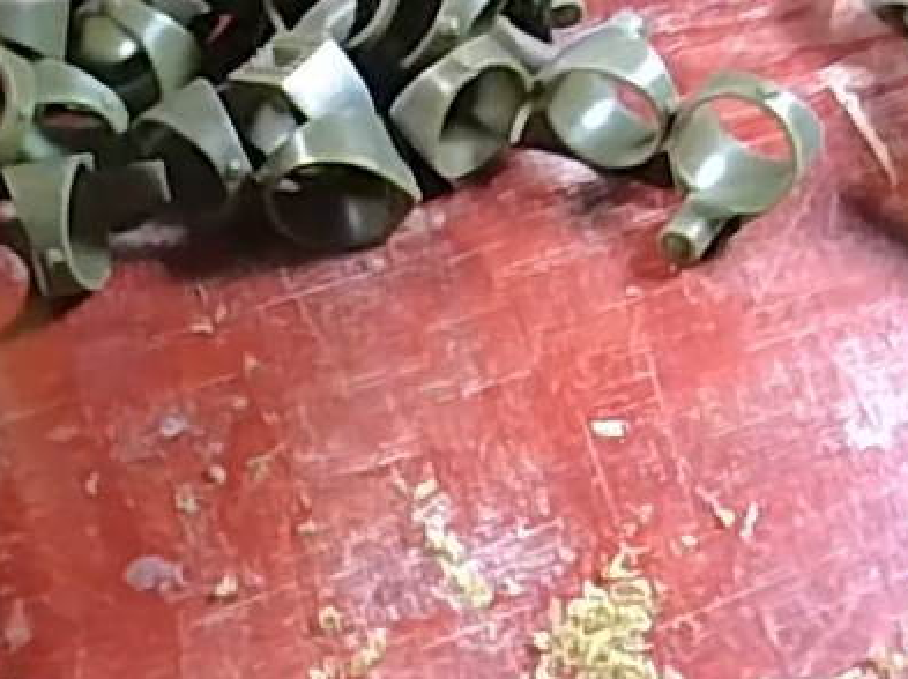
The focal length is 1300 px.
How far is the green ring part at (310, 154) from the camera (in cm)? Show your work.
Opposite edges: (266, 43), (373, 245)
True span ≈ 4.2 cm
Apparent span = sqrt((373 - 266)^2 + (245 - 43)^2) = 229 px
Depth = focal length * true span / apparent span = 1300 * 4.2 / 229 = 23.8 cm
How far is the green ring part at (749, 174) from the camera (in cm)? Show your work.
Opposite edges: (659, 240), (814, 111)
True span ≈ 3.6 cm
Apparent span = sqrt((814 - 659)^2 + (240 - 111)^2) = 202 px
Depth = focal length * true span / apparent span = 1300 * 3.6 / 202 = 23.2 cm
